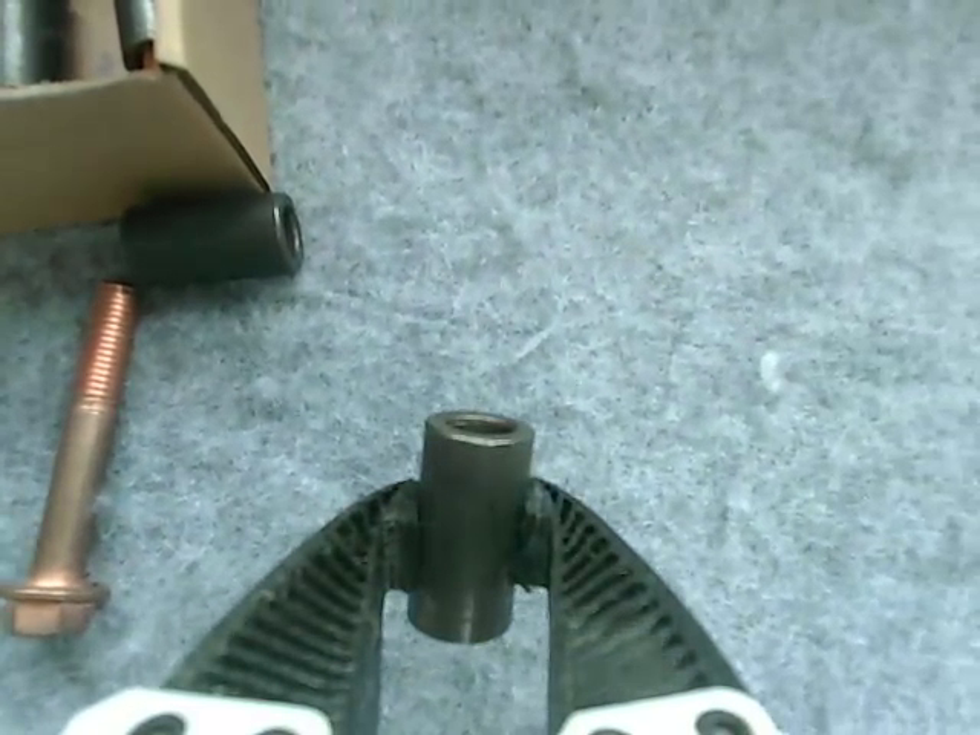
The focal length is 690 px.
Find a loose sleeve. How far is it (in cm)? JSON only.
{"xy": [212, 236], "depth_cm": 14.8}
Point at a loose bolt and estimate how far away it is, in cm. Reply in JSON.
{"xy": [75, 461], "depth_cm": 14.5}
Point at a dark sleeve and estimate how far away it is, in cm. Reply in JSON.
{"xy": [472, 513], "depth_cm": 11.0}
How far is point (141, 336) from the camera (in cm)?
15.9
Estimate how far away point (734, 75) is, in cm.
17.3
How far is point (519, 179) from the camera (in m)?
0.167
